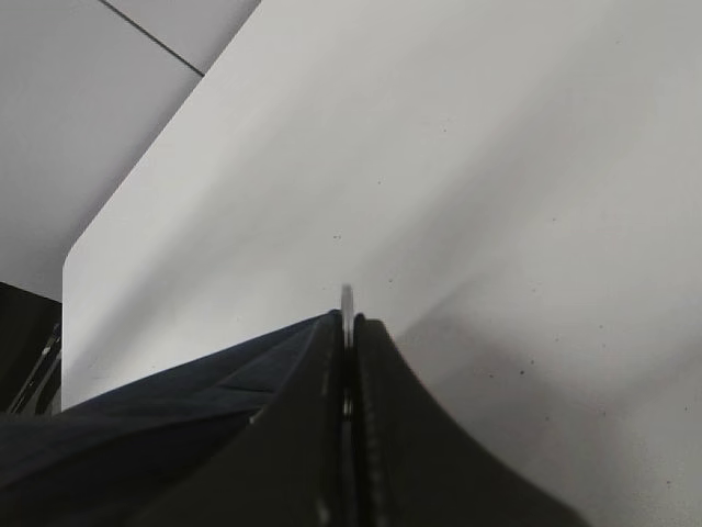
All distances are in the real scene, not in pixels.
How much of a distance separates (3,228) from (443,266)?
28.48 inches

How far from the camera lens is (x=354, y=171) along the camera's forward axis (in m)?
0.404

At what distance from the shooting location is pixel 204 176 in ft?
1.910

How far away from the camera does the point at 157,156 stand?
712 mm

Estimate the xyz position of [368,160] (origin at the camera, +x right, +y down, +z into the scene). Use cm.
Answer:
(1.1, -6.2, 40.0)

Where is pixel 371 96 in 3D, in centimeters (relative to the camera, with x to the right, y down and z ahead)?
(1.4, -11.9, 43.5)

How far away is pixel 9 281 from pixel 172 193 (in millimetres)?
392

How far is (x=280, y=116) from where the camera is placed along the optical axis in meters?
0.526

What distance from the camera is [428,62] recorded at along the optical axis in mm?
403

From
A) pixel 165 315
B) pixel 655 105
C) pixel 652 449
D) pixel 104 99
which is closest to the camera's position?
pixel 652 449

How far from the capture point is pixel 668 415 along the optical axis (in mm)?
204

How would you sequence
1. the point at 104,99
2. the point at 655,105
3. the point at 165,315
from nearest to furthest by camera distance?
the point at 655,105 → the point at 165,315 → the point at 104,99

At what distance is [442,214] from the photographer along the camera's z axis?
0.326 metres

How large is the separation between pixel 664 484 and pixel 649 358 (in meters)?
0.047

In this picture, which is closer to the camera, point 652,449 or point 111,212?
point 652,449

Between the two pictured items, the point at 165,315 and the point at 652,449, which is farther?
the point at 165,315

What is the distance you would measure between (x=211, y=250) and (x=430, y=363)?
0.283 meters

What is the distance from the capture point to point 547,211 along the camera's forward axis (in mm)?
278

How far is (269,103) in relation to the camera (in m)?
0.555

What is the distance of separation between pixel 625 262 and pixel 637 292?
0.050 ft

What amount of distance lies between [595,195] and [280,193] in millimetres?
269

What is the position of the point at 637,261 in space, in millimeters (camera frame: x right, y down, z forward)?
(124, 8, 237)
